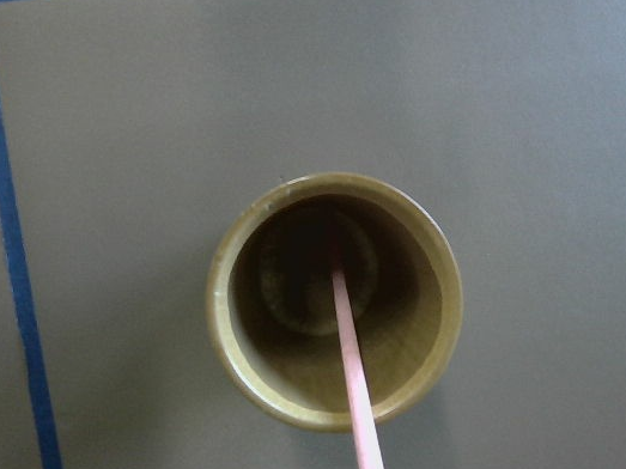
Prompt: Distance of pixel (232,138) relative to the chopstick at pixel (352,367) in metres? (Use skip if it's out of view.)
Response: about 0.164 m

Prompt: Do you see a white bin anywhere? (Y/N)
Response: N

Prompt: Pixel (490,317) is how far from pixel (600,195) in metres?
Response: about 0.095 m

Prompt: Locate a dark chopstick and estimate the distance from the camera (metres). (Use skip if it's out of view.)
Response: skip

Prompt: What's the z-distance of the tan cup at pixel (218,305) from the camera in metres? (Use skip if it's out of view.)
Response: about 0.174 m

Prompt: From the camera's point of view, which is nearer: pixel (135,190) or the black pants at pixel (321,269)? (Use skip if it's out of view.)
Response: skip

